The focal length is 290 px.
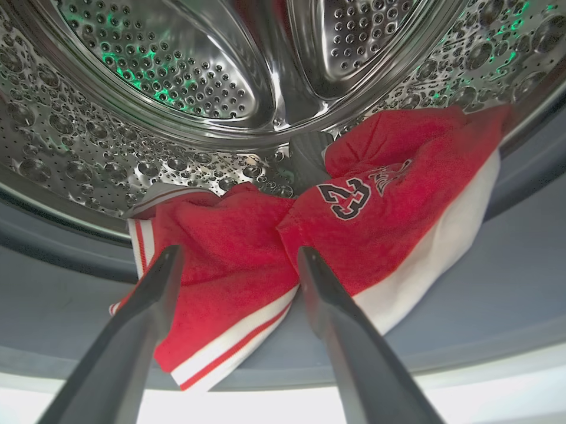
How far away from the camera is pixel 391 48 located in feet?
1.206

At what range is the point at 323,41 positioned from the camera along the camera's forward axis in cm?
36.2

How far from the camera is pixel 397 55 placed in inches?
14.39

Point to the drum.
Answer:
[163, 77]

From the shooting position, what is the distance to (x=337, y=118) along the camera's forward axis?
0.408 meters

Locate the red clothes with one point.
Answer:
[387,201]

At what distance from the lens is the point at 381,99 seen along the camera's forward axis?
38.2cm

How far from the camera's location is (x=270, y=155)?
16.29 inches

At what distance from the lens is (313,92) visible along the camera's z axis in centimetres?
40.5
